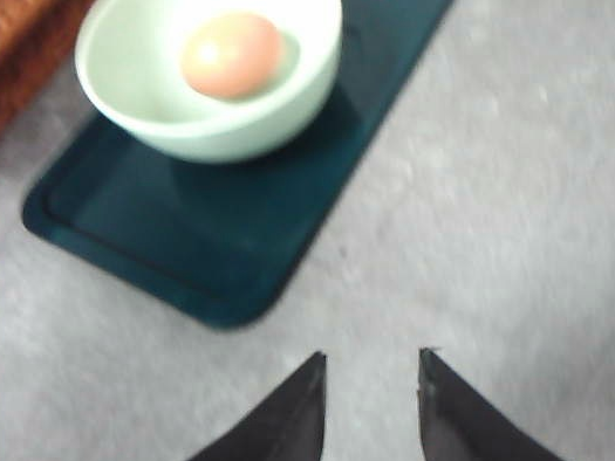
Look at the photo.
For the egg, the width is 5.4 centimetres.
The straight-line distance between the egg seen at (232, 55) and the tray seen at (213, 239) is 9.8 centimetres.
